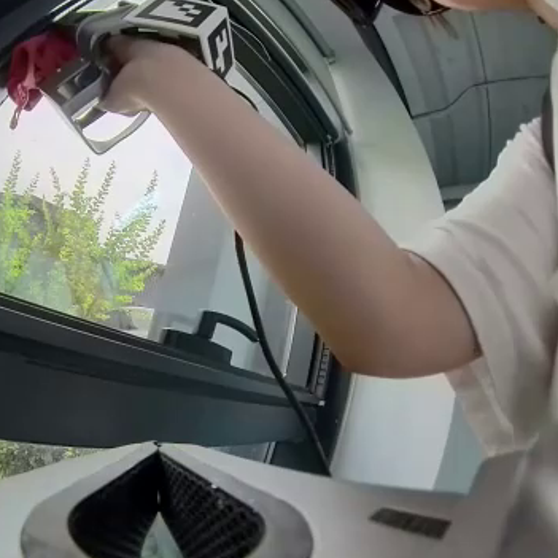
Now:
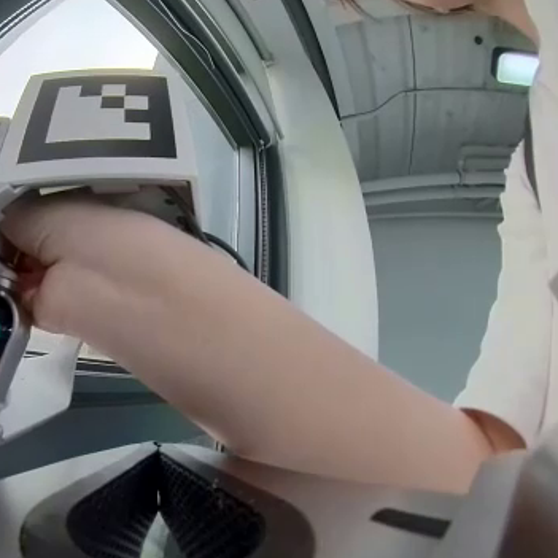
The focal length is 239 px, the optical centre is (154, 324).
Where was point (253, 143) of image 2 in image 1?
[320, 139]
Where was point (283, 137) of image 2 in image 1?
[352, 133]
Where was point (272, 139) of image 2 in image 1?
[340, 134]
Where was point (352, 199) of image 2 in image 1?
[428, 197]
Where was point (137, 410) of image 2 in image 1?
[169, 397]
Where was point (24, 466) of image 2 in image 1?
[31, 428]
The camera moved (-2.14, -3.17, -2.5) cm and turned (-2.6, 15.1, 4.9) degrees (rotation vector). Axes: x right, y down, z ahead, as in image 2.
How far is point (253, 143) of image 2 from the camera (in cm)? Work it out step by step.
In image 1: (320, 139)
Lens distortion: too large to triangulate
Estimated depth ≈ 63.1 cm
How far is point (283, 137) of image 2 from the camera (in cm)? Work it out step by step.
In image 1: (352, 133)
Lens distortion: too large to triangulate
Estimated depth ≈ 64.6 cm
